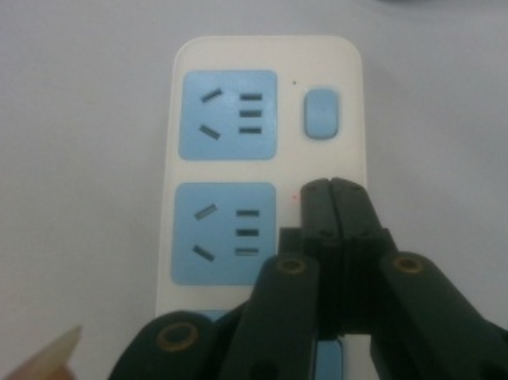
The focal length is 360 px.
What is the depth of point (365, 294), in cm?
7.9
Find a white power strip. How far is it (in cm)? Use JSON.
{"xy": [268, 163], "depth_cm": 12.3}
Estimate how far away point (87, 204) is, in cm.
14.9
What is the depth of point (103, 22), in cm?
16.4
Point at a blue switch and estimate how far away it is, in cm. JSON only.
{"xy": [320, 113], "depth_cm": 12.6}
